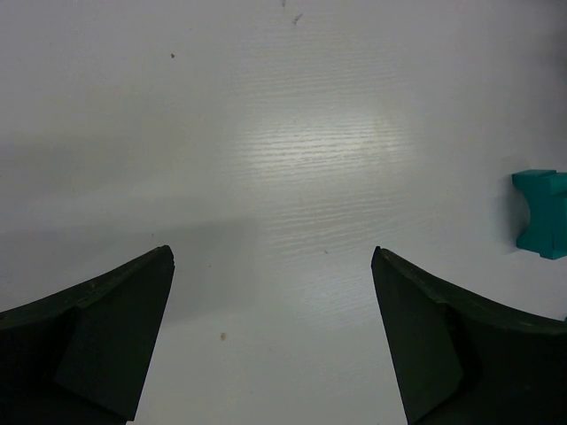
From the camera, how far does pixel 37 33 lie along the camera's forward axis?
0.702ft

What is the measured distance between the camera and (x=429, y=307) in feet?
0.30

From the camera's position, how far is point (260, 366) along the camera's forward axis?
285 millimetres

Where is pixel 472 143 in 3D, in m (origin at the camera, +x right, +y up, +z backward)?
(0.168, 0.063, -0.312)

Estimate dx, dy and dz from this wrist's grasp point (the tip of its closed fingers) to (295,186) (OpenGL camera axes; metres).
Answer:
(0.013, 0.039, -0.123)

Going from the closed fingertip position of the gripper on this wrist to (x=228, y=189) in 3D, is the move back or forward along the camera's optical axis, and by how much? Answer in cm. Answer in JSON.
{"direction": "forward", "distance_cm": 10.9}

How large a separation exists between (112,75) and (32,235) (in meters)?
0.12

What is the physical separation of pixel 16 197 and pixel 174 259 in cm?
10.8

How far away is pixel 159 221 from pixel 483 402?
224 millimetres

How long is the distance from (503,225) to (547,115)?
0.370ft

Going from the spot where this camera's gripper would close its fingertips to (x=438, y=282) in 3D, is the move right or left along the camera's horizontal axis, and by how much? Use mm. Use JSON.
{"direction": "right", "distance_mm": 51}

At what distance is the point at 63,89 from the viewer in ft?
0.73

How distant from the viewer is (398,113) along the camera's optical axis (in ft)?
0.94

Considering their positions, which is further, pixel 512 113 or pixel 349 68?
pixel 512 113

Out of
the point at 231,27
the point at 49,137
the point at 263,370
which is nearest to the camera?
the point at 49,137

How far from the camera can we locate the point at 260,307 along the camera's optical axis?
0.28 metres

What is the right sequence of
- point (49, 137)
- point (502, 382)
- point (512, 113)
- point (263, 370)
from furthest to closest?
point (512, 113) > point (263, 370) > point (49, 137) > point (502, 382)

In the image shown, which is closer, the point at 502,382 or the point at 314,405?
the point at 502,382

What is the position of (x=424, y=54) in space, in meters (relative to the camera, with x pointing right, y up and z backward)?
(0.115, 0.132, -0.287)

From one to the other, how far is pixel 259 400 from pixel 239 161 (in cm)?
19.8

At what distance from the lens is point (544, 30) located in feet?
1.03

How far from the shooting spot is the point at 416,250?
12.25 inches

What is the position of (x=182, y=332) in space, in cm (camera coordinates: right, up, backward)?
(-8.0, -9.1, -26.4)

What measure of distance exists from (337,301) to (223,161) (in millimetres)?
150

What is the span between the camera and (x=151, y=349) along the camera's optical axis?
0.415 feet

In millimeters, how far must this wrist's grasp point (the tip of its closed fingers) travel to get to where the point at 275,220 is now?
123

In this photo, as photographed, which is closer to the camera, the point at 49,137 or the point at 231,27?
the point at 49,137
